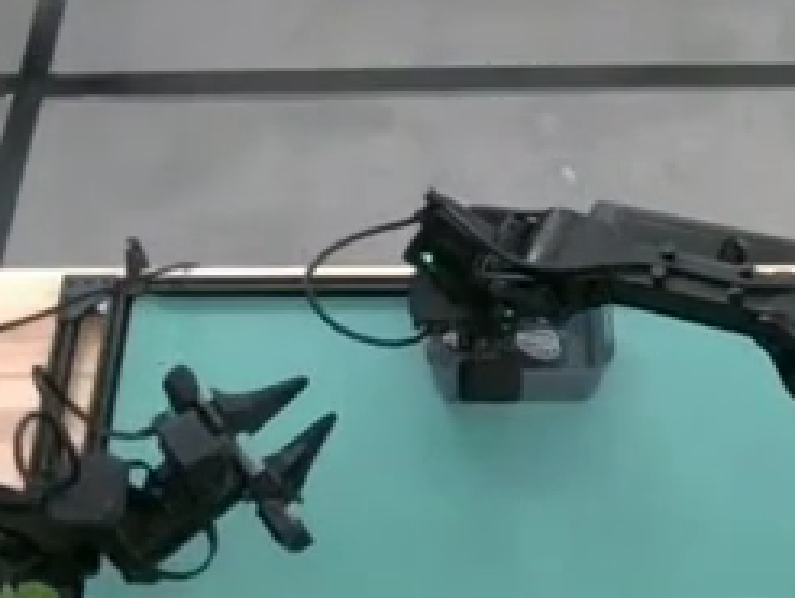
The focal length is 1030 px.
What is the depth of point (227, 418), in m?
0.867
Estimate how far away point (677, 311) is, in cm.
80.1
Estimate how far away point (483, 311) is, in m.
0.938
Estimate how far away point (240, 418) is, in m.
0.871
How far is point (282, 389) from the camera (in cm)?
87.4
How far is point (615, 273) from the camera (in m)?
0.798
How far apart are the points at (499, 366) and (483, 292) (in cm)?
8.7
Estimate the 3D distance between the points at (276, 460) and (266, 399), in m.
0.062
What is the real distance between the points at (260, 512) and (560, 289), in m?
0.297
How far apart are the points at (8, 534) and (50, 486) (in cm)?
7.0
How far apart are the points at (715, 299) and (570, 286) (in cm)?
11.4
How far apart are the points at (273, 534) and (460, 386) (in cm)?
26.0
